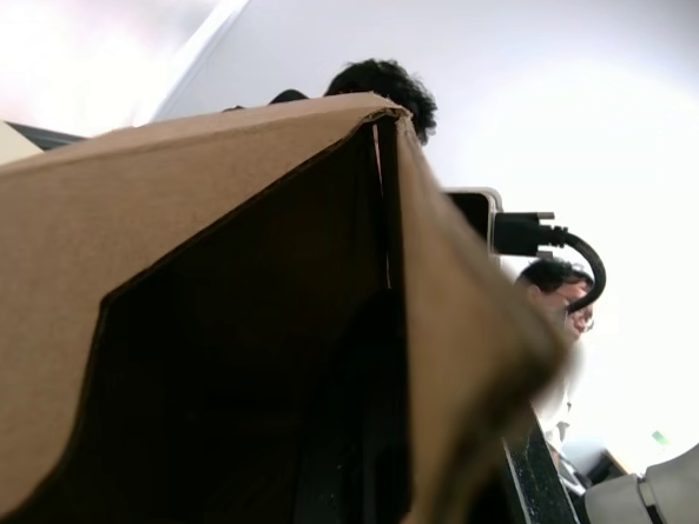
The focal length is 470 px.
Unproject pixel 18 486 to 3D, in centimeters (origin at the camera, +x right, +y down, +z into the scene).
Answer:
(-4.6, 3.1, 6.3)

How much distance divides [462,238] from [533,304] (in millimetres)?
19

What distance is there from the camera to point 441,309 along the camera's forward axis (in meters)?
0.066

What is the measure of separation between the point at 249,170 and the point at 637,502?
0.393 meters

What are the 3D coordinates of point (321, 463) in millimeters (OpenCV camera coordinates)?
(-4, 27, 62)

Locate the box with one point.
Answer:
[212, 375]

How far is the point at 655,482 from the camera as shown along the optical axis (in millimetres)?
327

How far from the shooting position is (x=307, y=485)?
0.197 feet

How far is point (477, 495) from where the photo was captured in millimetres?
60

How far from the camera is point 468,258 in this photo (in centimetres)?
6.4

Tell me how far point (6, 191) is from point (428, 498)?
73mm

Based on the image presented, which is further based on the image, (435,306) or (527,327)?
(435,306)

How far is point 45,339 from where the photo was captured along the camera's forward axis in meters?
0.066

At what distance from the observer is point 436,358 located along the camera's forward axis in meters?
0.064

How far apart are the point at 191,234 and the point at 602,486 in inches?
16.12

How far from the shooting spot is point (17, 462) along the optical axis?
0.064 meters

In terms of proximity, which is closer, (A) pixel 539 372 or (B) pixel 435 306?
(A) pixel 539 372
